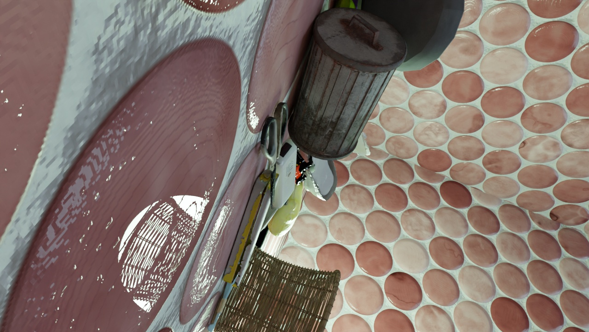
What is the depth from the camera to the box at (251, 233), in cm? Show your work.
Edges: (270, 170), (230, 284)
Actual size parallel to the image plane ≈ 19.7 cm
Size in pixels = √((270 - 230)² + (284 - 170)²) = 121 px
Focal length ≈ 420 px
Depth = focal length · actual size / size in pixels = 420 · 19.7 / 121 = 68.4 cm
